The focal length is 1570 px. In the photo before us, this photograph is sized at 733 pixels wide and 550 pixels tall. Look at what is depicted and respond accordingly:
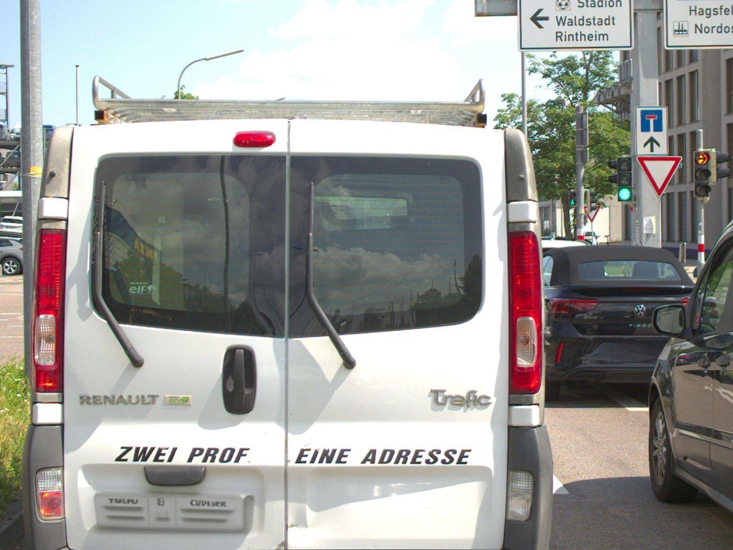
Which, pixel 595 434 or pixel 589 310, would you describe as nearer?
pixel 595 434

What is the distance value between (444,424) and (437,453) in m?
0.10

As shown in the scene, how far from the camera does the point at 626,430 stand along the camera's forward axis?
13.1 m

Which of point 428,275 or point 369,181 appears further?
point 428,275

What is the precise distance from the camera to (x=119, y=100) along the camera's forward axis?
5.84 m

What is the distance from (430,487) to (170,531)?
0.88m

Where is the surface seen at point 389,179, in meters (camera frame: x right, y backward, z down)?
(0.08, -5.25, -0.32)

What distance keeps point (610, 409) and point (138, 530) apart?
10.00m

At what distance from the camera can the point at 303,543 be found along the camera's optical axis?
523 centimetres

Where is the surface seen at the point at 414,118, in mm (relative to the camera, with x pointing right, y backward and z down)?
(167, -5440, -539)

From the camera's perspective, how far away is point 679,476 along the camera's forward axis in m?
9.08

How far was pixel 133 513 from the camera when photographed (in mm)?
5357

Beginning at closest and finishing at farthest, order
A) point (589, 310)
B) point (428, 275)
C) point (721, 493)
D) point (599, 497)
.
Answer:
point (428, 275), point (721, 493), point (599, 497), point (589, 310)

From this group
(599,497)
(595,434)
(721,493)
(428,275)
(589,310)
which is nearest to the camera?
(428,275)

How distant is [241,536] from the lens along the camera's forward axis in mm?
5282

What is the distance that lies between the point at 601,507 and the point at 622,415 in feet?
17.0

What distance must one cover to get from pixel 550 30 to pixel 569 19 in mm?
399

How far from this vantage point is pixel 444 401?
5.24 metres

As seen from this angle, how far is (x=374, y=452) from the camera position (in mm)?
5220

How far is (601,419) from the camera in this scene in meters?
14.0

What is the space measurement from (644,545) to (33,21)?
7294 mm

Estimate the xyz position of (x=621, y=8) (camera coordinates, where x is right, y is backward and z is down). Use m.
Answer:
(4.61, -28.34, -4.78)
